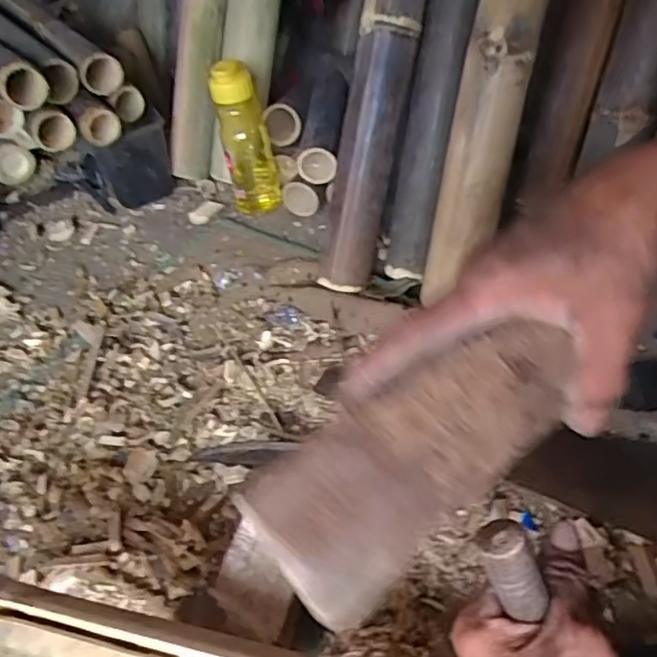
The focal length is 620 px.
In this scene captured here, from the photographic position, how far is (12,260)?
885 mm

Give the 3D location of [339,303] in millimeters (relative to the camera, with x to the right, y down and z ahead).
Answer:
(13, -31, 758)

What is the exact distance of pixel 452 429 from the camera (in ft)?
0.864

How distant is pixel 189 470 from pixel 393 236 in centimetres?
37.3

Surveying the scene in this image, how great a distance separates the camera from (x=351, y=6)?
115.8 cm

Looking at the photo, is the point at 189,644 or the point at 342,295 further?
the point at 342,295

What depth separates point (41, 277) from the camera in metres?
0.861

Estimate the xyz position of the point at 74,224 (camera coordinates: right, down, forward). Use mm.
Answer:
(-381, -156, 931)

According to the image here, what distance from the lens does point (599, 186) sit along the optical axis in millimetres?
292

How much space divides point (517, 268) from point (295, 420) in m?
0.416

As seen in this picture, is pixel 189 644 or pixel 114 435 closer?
pixel 189 644

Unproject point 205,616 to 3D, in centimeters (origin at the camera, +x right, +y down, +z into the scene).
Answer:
(-9.2, 21.6, 46.3)

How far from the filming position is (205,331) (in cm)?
75.9

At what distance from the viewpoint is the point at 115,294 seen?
2.676ft

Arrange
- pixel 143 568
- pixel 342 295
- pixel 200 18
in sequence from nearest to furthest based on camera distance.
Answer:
1. pixel 143 568
2. pixel 342 295
3. pixel 200 18

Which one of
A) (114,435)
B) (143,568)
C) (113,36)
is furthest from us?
(113,36)

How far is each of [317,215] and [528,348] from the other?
0.644 m

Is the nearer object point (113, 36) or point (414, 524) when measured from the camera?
point (414, 524)

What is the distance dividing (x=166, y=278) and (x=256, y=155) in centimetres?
22.6

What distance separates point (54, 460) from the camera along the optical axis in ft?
2.073

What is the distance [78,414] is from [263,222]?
0.395 metres

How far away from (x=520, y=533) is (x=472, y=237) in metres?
0.461

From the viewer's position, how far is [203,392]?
2.249 ft
